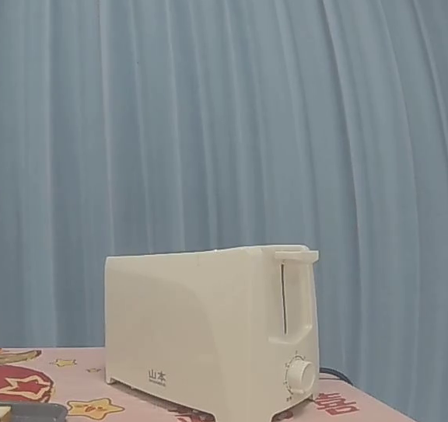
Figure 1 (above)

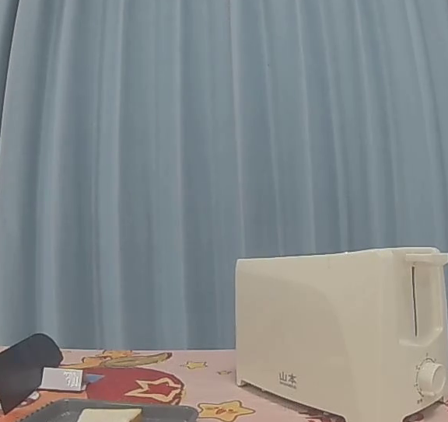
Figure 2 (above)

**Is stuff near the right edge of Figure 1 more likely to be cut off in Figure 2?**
Yes

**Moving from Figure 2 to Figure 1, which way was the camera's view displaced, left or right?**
Right

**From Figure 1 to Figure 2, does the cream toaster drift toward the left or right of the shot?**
Right

